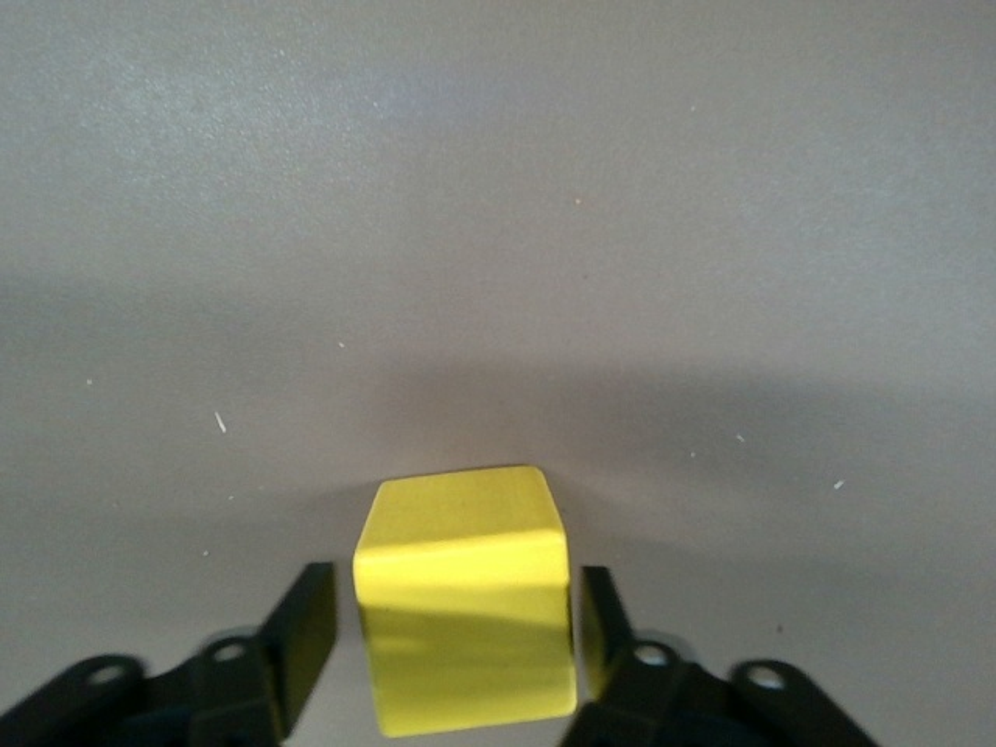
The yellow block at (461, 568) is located 1.2 inches from the end effector's fingertips.
